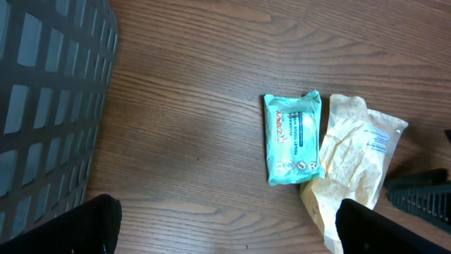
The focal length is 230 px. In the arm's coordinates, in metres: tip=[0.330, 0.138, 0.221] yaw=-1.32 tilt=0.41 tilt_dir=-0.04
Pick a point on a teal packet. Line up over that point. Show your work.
Teal packet: at (292, 113)
Where the gripper would land: (206, 141)
Error right in the picture ≈ 0.113 m
Error up in the picture ≈ 0.040 m
Picture right, in the arm's axes = (cos(yaw), sin(yaw)) = (cos(-1.32), sin(-1.32)) = (0.248, -0.969)
Picture up, in the arm's axes = (-sin(yaw), cos(yaw)) = (0.969, 0.248)
Move = error right × picture right + error up × picture up = 0.113 × (0.248, -0.969) + 0.040 × (0.969, 0.248) = (0.067, -0.100) m
Target = tip + move = (0.330, 0.138) + (0.067, -0.100) = (0.397, 0.038) m
Length of the move = √(0.067² + (-0.100)²) = 0.120 m
Already lined up (within 0.02 m)? 0.120 ≥ 0.02, so no
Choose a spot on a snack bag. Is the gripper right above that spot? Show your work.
Snack bag: at (363, 130)
Where the gripper would land: (206, 141)
Error right in the picture ≈ 0.205 m
Error up in the picture ≈ 0.018 m
Picture right, in the arm's axes = (cos(yaw), sin(yaw)) = (cos(-1.32), sin(-1.32)) = (0.248, -0.969)
Picture up, in the arm's axes = (-sin(yaw), cos(yaw)) = (0.969, 0.248)
Move = error right × picture right + error up × picture up = 0.205 × (0.248, -0.969) + 0.018 × (0.969, 0.248) = (0.068, -0.194) m
Target = tip + move = (0.330, 0.138) + (0.068, -0.194) = (0.398, -0.056) m
Length of the move = √(0.068² + (-0.194)²) = 0.206 m
Lined up (within 0.02 m)? 0.206 ≥ 0.02, so no
